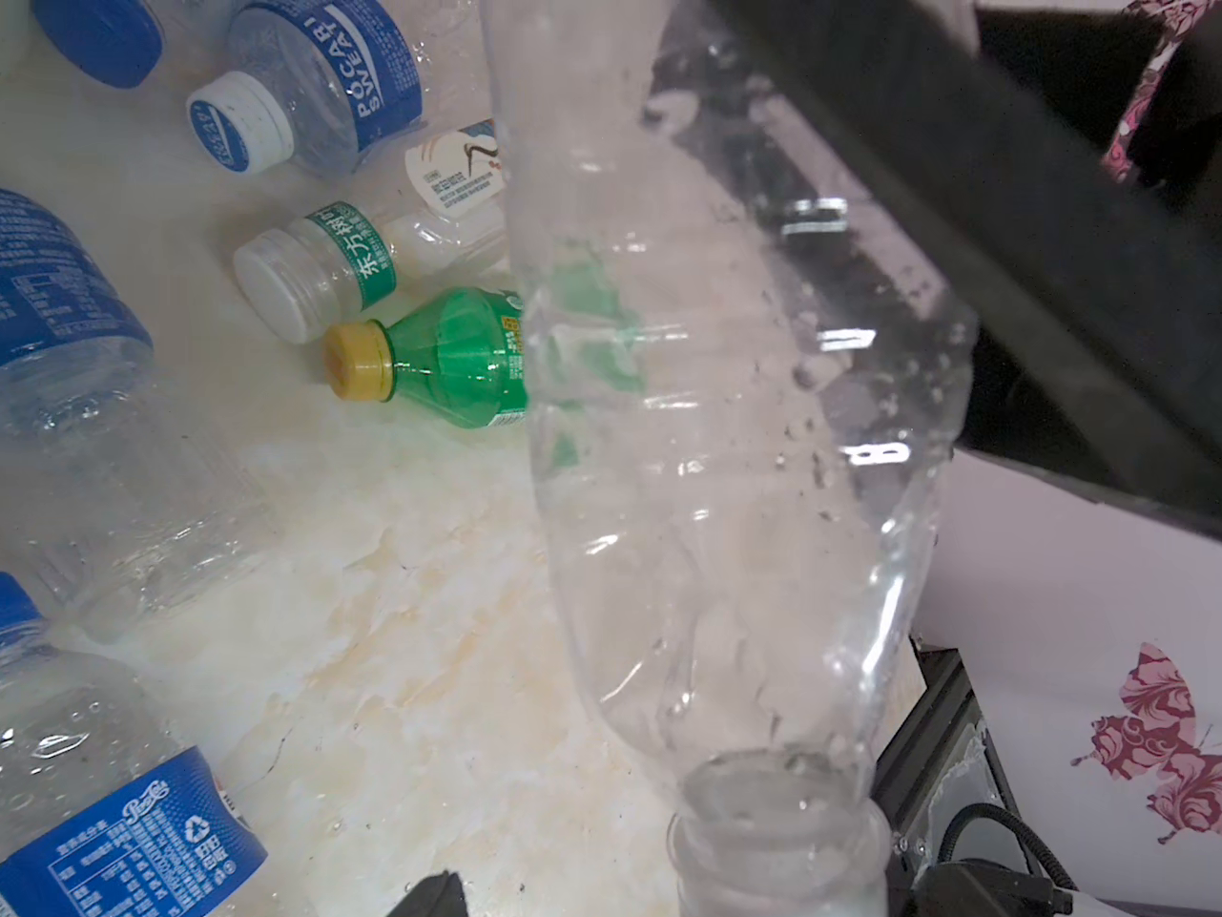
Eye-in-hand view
Suppose you skip the blue-capped bottle near column 114, row 872 except when it is nearer the camera than the yellow-capped green bottle near column 445, row 355. Do you skip the blue-capped bottle near column 114, row 872?
no

Seen from the camera, in which direction would pushing the bottle cap near column 235, row 113 sideways never bring it nearer to the yellow-capped green bottle near column 445, row 355: left or right?
left

If the camera may only move in a straight line, which of the blue-capped bottle near column 114, row 872 or the yellow-capped green bottle near column 445, row 355 is the shorter trip to bump?
the blue-capped bottle

Which way should the blue-capped bottle near column 114, row 872 be pushed to move it toward the nearest side edge of the photo, right or left?
left

Would you be wrong to say the white-capped bottle near column 318, row 268 is in neither the centre nor the left of the picture?
yes

Is less or more of the white-capped bottle near column 318, row 268 found on the photo's right half than on its left half?
less

